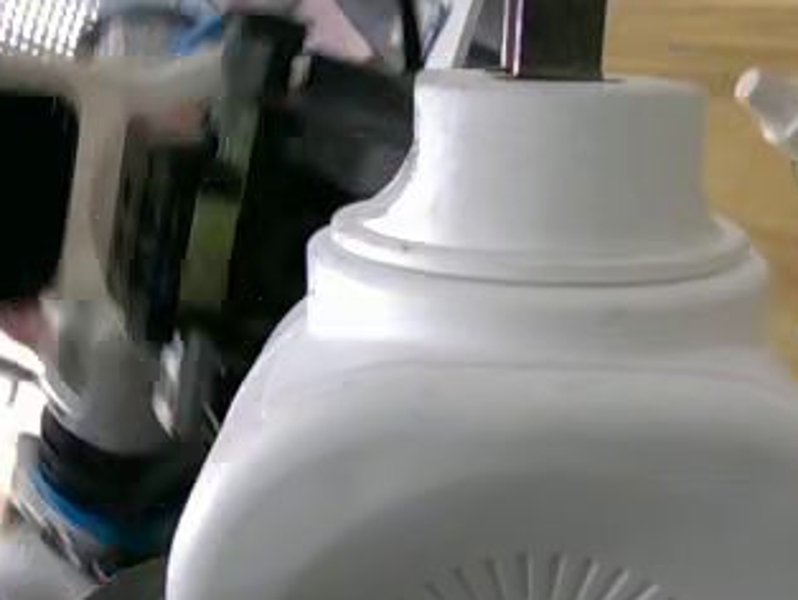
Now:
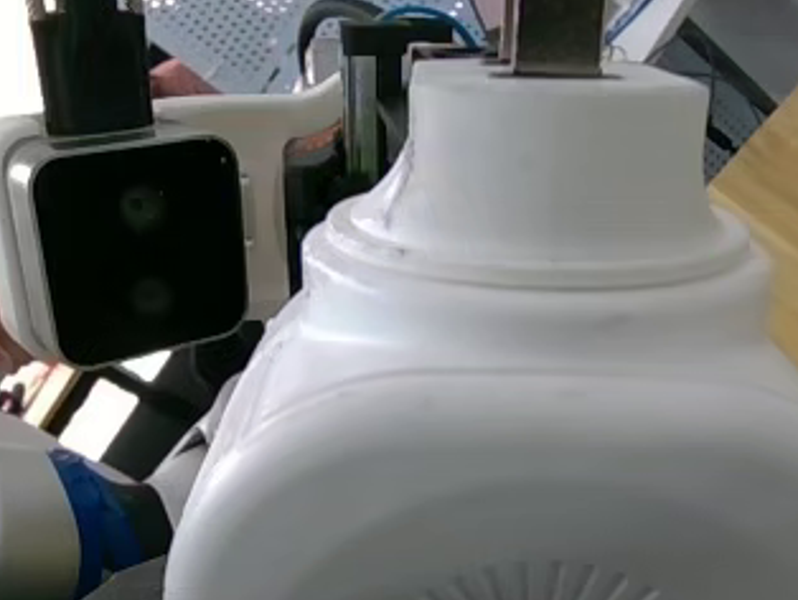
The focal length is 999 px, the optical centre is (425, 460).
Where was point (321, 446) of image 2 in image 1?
moved
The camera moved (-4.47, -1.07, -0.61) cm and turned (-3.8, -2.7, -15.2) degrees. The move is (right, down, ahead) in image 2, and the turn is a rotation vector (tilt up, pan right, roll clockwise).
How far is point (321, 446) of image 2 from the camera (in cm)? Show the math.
Match in image 1: it moved, so can't triangulate
Depth ≈ 6.6 cm
